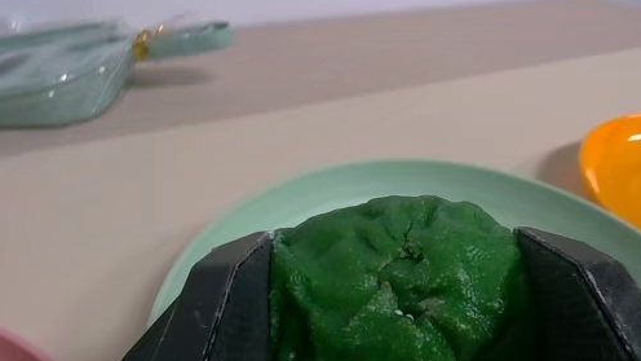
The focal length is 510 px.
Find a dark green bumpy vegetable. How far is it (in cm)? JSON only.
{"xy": [394, 324], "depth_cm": 8.1}
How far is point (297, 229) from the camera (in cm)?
10.4
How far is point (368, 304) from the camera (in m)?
0.083
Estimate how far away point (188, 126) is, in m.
0.322
